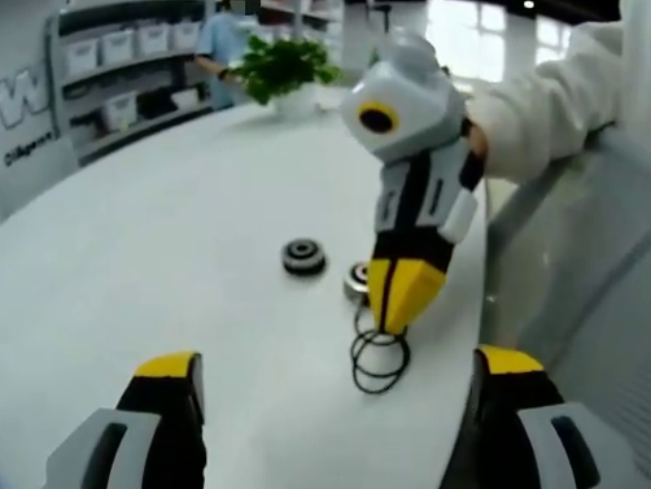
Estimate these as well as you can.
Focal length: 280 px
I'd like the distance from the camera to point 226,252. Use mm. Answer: Looking through the camera, point 226,252 is about 296 mm away.
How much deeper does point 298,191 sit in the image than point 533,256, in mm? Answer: The front-to-back separation from point 533,256 back to point 298,191 is 178 mm.
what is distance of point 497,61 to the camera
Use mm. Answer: The picture puts point 497,61 at a depth of 3291 mm.
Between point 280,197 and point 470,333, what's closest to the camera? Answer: Of point 280,197 and point 470,333, the lower depth value goes to point 470,333.
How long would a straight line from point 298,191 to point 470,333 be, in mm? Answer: The straight-line distance between point 298,191 and point 470,333 is 306 mm.
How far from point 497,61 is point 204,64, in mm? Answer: distance from point 204,64 to point 497,61 is roughly 4648 mm
